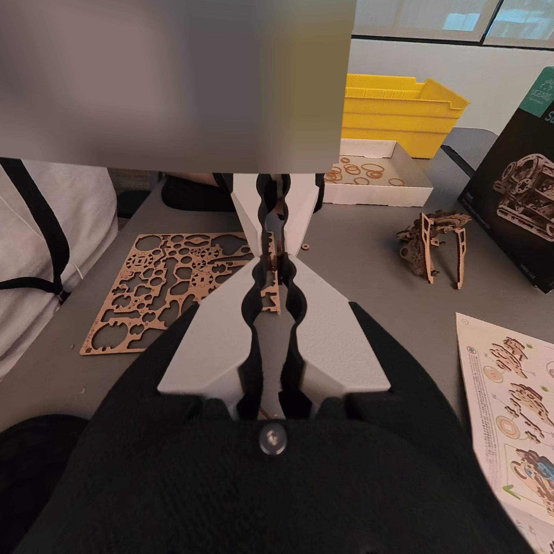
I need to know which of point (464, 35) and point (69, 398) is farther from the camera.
point (464, 35)

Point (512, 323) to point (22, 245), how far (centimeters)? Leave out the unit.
47.9

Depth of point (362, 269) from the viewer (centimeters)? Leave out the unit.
28.8

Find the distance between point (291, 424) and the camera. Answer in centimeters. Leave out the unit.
5.3

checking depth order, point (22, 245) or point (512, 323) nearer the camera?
point (22, 245)

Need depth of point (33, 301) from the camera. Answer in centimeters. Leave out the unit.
22.0

